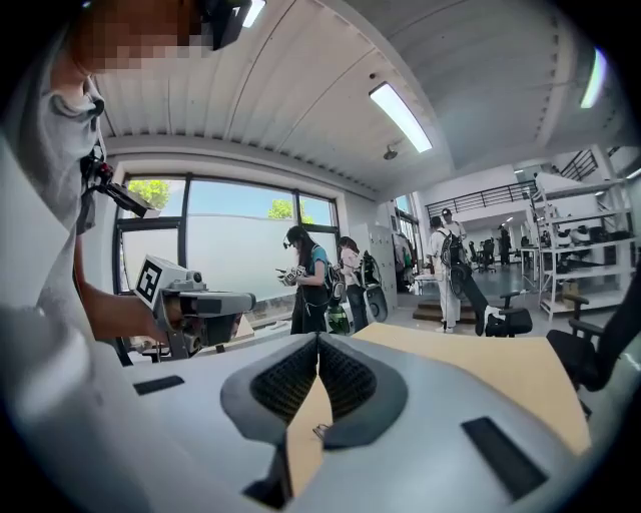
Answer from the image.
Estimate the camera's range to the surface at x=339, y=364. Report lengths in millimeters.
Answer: The depth is 82 millimeters.
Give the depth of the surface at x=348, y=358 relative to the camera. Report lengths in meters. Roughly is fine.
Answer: 0.08 meters or so.
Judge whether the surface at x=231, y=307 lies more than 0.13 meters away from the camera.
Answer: Yes
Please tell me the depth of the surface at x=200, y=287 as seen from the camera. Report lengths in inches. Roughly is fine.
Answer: It's roughly 8 inches from the lens.
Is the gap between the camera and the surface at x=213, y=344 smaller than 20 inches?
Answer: Yes
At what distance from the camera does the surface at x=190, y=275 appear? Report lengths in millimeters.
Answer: 211 millimeters from the camera.
